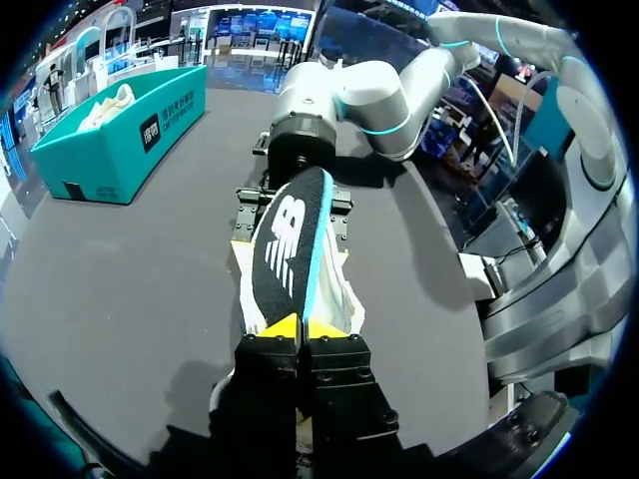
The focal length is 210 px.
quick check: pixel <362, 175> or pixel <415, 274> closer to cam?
pixel <415, 274>
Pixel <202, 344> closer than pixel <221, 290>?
yes
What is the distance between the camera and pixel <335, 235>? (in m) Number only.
0.222
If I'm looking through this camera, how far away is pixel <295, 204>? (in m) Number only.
0.149
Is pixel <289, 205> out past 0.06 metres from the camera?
yes
